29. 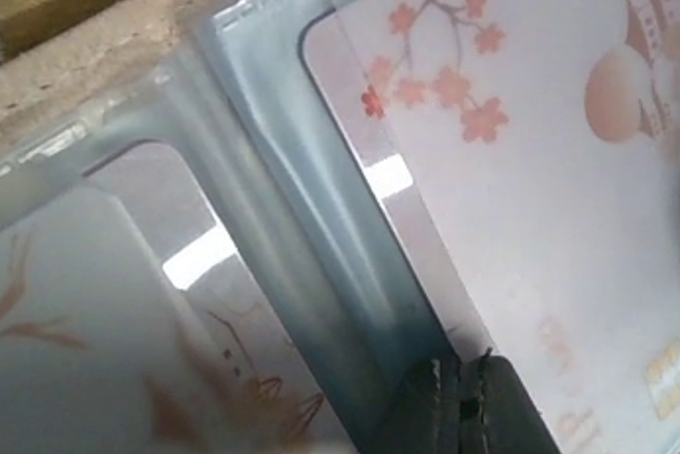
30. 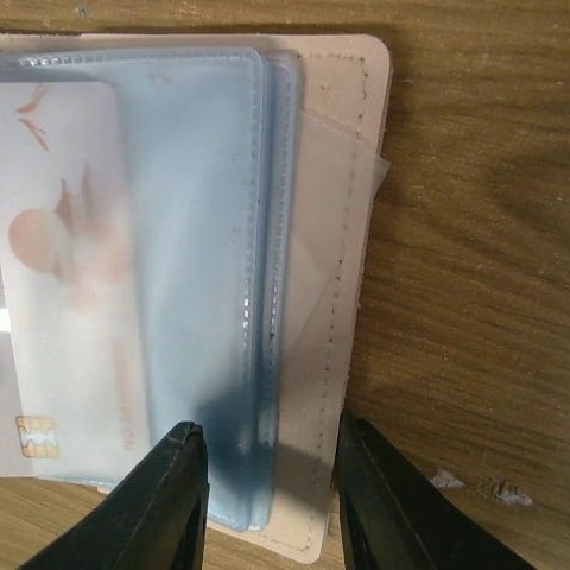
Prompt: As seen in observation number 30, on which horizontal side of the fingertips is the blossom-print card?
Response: Left.

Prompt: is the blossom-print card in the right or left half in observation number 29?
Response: Right.

